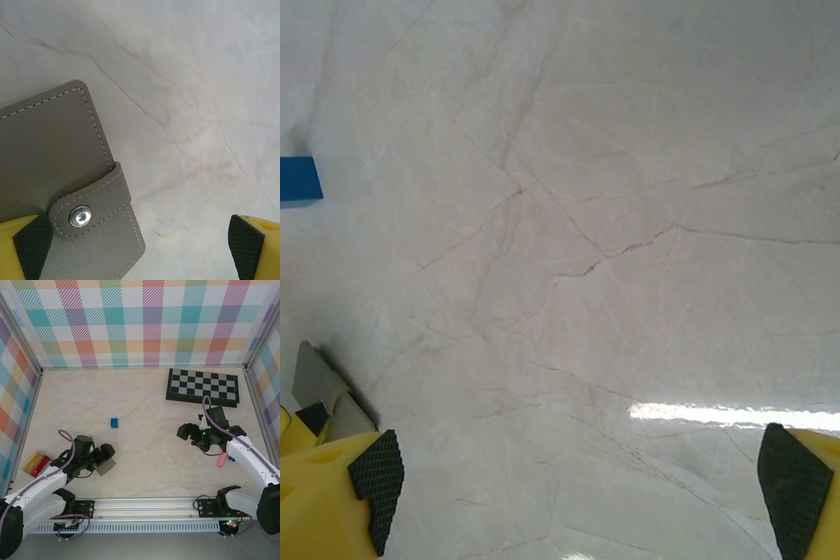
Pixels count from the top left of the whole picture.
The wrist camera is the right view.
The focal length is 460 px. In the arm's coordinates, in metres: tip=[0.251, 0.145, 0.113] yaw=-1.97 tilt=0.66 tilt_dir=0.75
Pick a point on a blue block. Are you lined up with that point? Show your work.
Blue block: at (281, 183)
Going straight down, the gripper lands at: (736, 325)
Error right in the image ≈ -0.312 m
Error up in the image ≈ 0.060 m
Image right, in the arm's axes = (cos(yaw), sin(yaw)) = (cos(-1.97), sin(-1.97)) = (-0.389, -0.921)
Image up, in the arm's axes = (-sin(yaw), cos(yaw)) = (0.921, -0.389)
Move = error right · image right + error up · image up = -0.312 · (-0.389, -0.921) + 0.060 · (0.921, -0.389) = (0.177, 0.264) m
Target = tip + move = (0.251, 0.145) + (0.177, 0.264) = (0.428, 0.409) m
Distance to move = √(0.177² + 0.264²) = 0.318 m
Lined up (within 0.02 m)? 0.318 ≥ 0.02, so no
